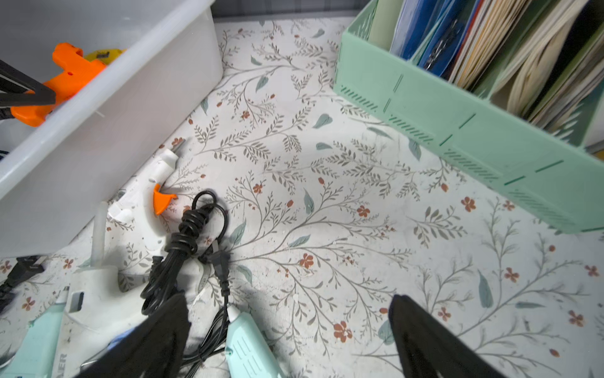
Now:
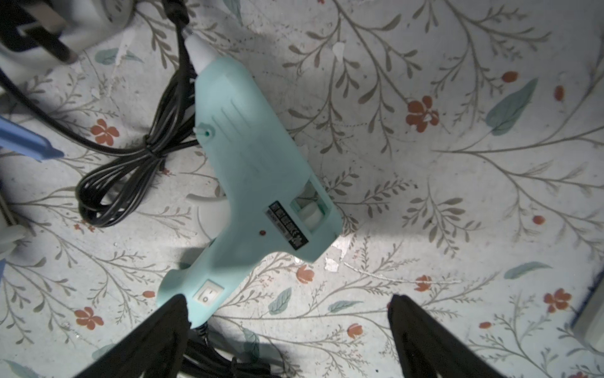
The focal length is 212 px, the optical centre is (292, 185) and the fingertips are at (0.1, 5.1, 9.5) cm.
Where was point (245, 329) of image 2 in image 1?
out of view
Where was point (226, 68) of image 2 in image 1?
[242, 321]
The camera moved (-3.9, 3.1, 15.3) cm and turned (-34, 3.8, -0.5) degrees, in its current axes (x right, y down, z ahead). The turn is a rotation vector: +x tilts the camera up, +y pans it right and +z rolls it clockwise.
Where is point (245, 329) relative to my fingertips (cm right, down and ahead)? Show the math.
Match in image 1: out of view, so can't triangulate
Depth: about 15.1 cm
Right of the camera: about -3.3 cm
Down from the camera: about 9.6 cm
Offset = (right, down, depth) - fingertips = (-3.3, 9.6, 15.1) - (0.1, 5.1, 9.5) = (-3.4, 4.5, 5.6) cm
Would closing now pinch that exact spot? no
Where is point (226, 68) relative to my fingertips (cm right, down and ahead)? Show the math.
Match in image 1: (242, 321)
Lens distortion: small, but non-square pixels can throw off triangulation
Depth: about 8.6 cm
Right of the camera: about -2.7 cm
Down from the camera: about -4.4 cm
Offset = (right, down, depth) - fingertips = (-2.7, -4.4, 8.6) - (0.1, 5.1, 9.5) = (-2.8, -9.5, -0.9) cm
Would closing now pinch that exact spot? no
